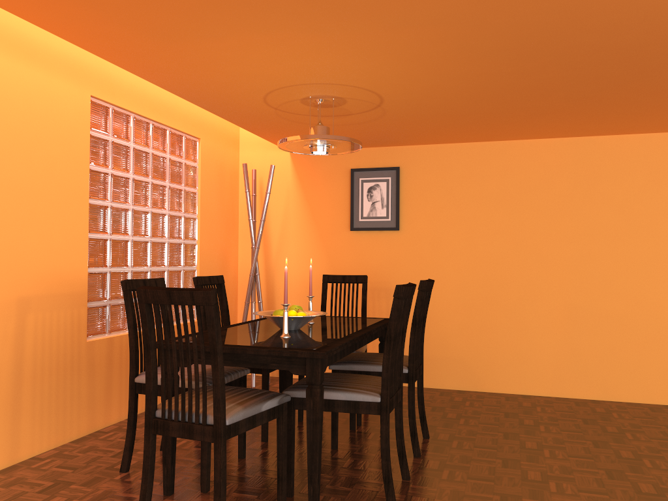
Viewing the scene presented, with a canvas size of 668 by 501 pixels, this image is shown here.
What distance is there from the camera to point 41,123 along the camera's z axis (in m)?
2.62

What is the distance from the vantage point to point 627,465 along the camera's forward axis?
8.32ft

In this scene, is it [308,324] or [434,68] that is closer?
[434,68]

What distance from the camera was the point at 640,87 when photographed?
2.72 m

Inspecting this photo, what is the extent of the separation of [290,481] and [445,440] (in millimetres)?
1015

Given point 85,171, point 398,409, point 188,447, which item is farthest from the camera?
point 85,171

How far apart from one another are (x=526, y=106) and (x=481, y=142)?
923mm

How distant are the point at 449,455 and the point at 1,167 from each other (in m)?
2.32

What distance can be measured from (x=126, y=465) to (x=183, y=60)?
5.57 feet

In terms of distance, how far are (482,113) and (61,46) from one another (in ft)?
7.14

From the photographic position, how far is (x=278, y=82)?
2693 mm

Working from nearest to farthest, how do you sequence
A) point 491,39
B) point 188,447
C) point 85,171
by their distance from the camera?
point 491,39 < point 188,447 < point 85,171

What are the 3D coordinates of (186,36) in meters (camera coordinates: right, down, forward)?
(-0.55, -0.79, 2.14)

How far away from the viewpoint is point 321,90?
281 cm

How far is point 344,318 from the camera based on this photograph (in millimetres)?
3146

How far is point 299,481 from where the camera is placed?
2.32m

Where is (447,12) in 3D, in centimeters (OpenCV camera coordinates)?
(38, -79, 192)

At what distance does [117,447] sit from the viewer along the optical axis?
272 cm

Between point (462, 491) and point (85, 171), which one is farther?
point (85, 171)

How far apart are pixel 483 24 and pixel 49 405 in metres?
2.46

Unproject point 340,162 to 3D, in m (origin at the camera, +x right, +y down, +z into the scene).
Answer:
(0.05, -0.65, 4.28)

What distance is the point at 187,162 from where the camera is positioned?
151 inches

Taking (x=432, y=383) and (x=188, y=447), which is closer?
(x=188, y=447)
